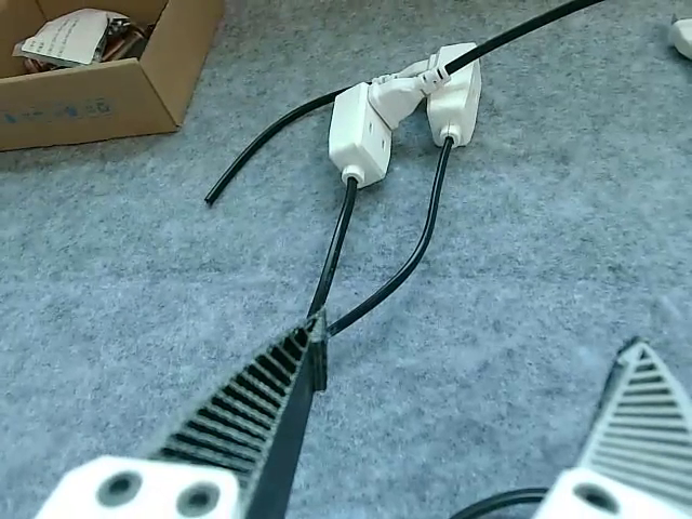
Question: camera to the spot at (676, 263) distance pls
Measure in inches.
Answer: Seen from the camera, the spot at (676, 263) lies at a depth of 7.6 inches.

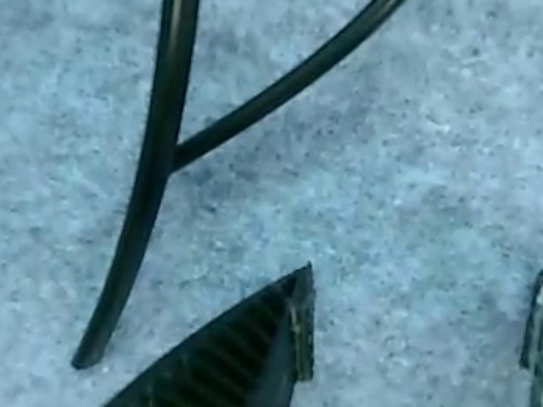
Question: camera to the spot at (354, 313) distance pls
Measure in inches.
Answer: Seen from the camera, the spot at (354, 313) lies at a depth of 4.7 inches.

